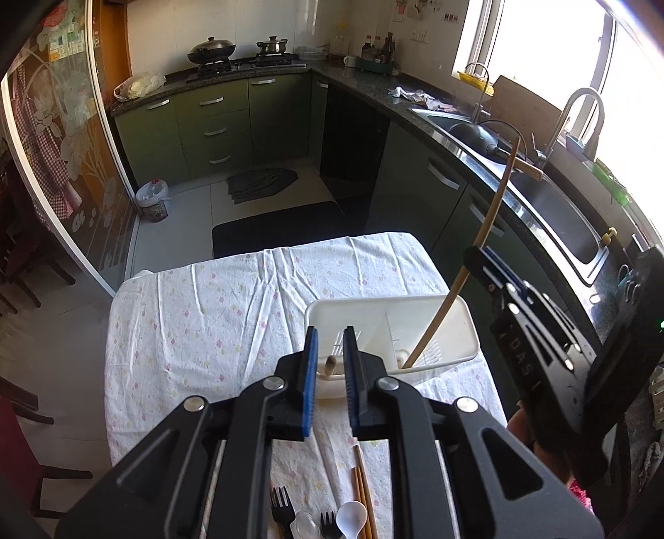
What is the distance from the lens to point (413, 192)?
80.4cm

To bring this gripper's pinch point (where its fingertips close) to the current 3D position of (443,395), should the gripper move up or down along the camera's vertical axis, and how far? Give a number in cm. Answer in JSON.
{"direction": "down", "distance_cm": 13.9}

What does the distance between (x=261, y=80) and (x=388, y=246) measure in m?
1.410

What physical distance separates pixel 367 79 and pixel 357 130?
387 millimetres

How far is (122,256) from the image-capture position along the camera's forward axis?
1.088 metres

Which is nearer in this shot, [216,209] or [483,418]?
[483,418]

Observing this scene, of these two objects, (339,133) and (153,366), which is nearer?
(153,366)

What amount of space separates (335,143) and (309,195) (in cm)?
44.1

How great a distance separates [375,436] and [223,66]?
6.163ft

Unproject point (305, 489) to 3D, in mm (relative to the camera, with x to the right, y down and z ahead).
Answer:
(-28, 261, 223)

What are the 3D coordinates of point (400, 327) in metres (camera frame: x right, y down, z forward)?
(0.064, 0.049, 0.218)

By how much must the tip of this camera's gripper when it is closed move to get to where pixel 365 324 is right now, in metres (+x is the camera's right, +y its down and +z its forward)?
(0.031, 0.009, 0.082)

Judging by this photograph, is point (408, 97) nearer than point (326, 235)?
Yes

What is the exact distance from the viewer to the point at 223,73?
1089 millimetres

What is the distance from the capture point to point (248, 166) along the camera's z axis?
167.3 centimetres

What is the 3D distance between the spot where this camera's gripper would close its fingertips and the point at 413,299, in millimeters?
109

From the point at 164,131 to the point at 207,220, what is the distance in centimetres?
67.5

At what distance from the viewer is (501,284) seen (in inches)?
5.36

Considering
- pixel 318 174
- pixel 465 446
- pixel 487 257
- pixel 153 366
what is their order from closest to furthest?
pixel 465 446 → pixel 487 257 → pixel 153 366 → pixel 318 174

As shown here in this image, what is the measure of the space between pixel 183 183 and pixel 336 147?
1.119m

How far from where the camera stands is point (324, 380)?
0.548 feet

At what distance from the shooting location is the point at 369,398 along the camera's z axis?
68 millimetres

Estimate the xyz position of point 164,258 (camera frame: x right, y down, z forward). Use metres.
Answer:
(-0.948, -0.079, 1.246)

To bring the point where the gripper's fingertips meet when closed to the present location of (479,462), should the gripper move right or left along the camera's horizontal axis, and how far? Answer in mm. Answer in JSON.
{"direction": "right", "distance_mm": 34}

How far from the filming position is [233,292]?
1.227 feet

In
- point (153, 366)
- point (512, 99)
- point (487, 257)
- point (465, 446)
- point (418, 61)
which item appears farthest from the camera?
point (418, 61)

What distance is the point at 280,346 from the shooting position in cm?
33.2
